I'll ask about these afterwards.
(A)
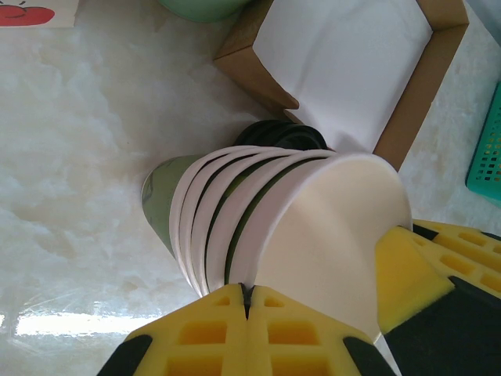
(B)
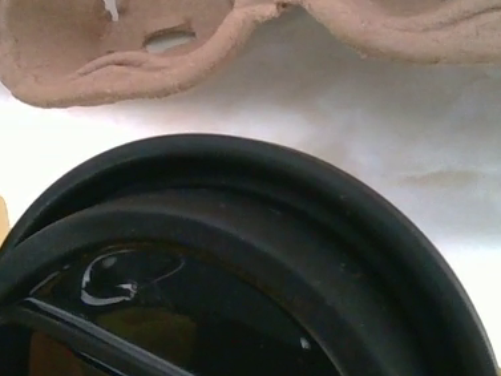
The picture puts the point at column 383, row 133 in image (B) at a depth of 17.5 cm.
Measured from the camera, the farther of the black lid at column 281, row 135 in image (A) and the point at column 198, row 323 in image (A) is the black lid at column 281, row 135 in image (A).
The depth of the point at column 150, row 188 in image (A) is 22.4 cm.
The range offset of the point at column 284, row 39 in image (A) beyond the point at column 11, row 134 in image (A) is 6.7 cm.
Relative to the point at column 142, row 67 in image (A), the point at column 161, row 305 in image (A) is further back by 4.1 cm.
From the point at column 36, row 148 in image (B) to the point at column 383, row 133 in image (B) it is 14.2 cm.
